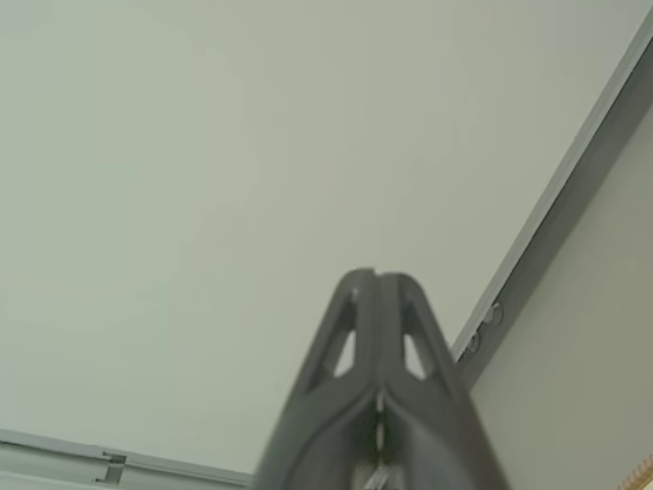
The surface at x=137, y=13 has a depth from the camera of 27.2 inches.
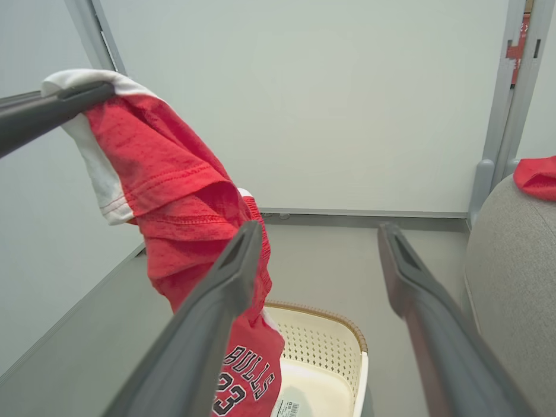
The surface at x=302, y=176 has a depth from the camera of 33.5 inches.
